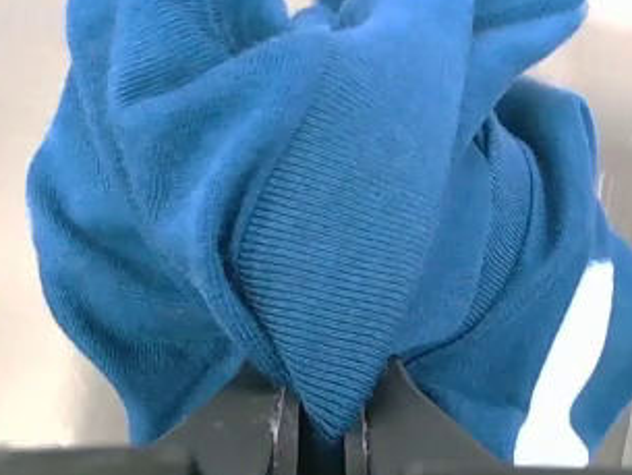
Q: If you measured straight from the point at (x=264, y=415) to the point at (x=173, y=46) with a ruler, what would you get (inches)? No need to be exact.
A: 2
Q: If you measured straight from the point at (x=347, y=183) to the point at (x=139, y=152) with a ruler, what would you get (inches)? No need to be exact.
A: 1
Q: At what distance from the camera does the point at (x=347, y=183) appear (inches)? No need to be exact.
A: 4
